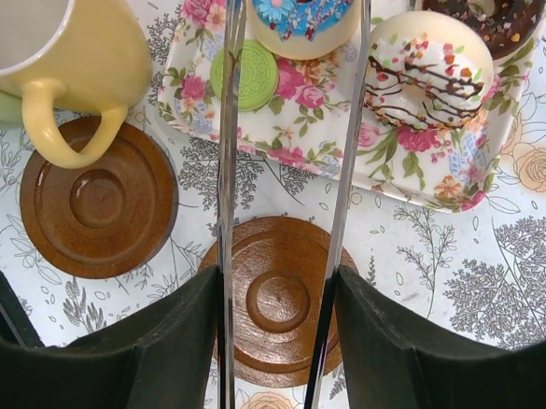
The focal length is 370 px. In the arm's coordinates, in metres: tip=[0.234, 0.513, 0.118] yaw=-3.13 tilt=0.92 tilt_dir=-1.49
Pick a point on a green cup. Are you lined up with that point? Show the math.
Green cup: pixel (1, 106)
Going straight down, the gripper lands at: (291, 264)
Offset right in the image ≈ -0.138 m
Offset up in the image ≈ 0.081 m
Image right, in the arm's axes = (cos(yaw), sin(yaw)) = (cos(-3.13), sin(-3.13)) = (-1.000, -0.012)
Image up, in the arm's axes = (-sin(yaw), cos(yaw)) = (0.012, -1.000)
Move = offset right · image right + offset up · image up = -0.138 · (-1.000, -0.012) + 0.081 · (0.012, -1.000) = (0.139, -0.079) m
Goal = tip + move = (0.234, 0.513) + (0.139, -0.079) = (0.373, 0.434) m
Length of the move = √(0.139² + (-0.079)²) = 0.160 m
Lined up (within 0.02 m)? 0.160 ≥ 0.02, so no
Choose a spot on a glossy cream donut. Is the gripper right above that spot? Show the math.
Glossy cream donut: pixel (430, 70)
Going straight down, the gripper lands at: (291, 264)
Offset right in the image ≈ 0.069 m
Offset up in the image ≈ 0.093 m
Image right, in the arm's axes = (cos(yaw), sin(yaw)) = (cos(-3.13), sin(-3.13)) = (-1.000, -0.012)
Image up, in the arm's axes = (-sin(yaw), cos(yaw)) = (0.012, -1.000)
Move = offset right · image right + offset up · image up = 0.069 · (-1.000, -0.012) + 0.093 · (0.012, -1.000) = (-0.068, -0.094) m
Goal = tip + move = (0.234, 0.513) + (-0.068, -0.094) = (0.166, 0.419) m
Length of the move = √((-0.068)² + (-0.094)²) = 0.116 m
Lined up (within 0.02 m)? 0.116 ≥ 0.02, so no
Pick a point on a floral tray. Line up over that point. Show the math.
Floral tray: pixel (442, 170)
Going straight down, the gripper lands at: (291, 264)
Offset right in the image ≈ 0.095 m
Offset up in the image ≈ 0.059 m
Image right, in the arm's axes = (cos(yaw), sin(yaw)) = (cos(-3.13), sin(-3.13)) = (-1.000, -0.012)
Image up, in the arm's axes = (-sin(yaw), cos(yaw)) = (0.012, -1.000)
Move = offset right · image right + offset up · image up = 0.095 · (-1.000, -0.012) + 0.059 · (0.012, -1.000) = (-0.094, -0.060) m
Goal = tip + move = (0.234, 0.513) + (-0.094, -0.060) = (0.140, 0.453) m
Length of the move = √((-0.094)² + (-0.060)²) = 0.112 m
Lined up before the move (within 0.02 m)? 0.112 ≥ 0.02, so no
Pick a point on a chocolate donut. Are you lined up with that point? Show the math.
Chocolate donut: pixel (505, 30)
Going straight down, the gripper lands at: (291, 264)
Offset right in the image ≈ 0.121 m
Offset up in the image ≈ 0.131 m
Image right, in the arm's axes = (cos(yaw), sin(yaw)) = (cos(-3.13), sin(-3.13)) = (-1.000, -0.012)
Image up, in the arm's axes = (-sin(yaw), cos(yaw)) = (0.012, -1.000)
Move = offset right · image right + offset up · image up = 0.121 · (-1.000, -0.012) + 0.131 · (0.012, -1.000) = (-0.119, -0.132) m
Goal = tip + move = (0.234, 0.513) + (-0.119, -0.132) = (0.115, 0.381) m
Length of the move = √((-0.119)² + (-0.132)²) = 0.178 m
Lined up (within 0.02 m)? 0.178 ≥ 0.02, so no
